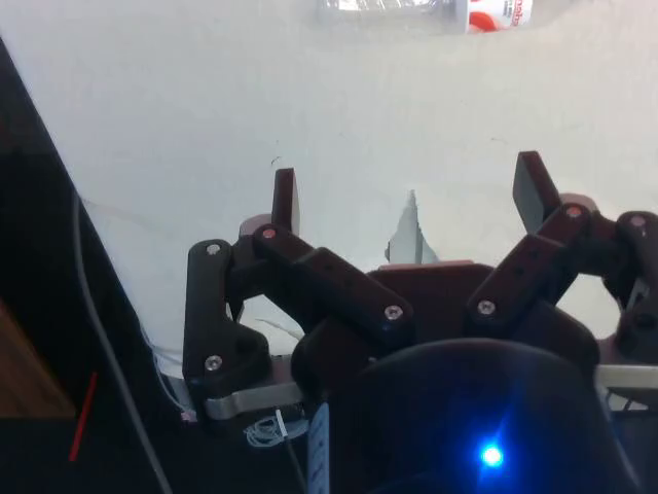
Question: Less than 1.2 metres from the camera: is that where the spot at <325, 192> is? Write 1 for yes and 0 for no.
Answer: 1

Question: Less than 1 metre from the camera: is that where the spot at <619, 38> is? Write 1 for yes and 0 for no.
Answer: 1

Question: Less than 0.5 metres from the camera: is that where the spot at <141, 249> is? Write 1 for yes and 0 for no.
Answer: 0

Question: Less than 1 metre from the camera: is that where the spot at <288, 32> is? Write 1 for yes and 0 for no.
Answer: 1

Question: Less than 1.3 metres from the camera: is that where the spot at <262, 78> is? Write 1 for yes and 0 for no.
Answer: 1

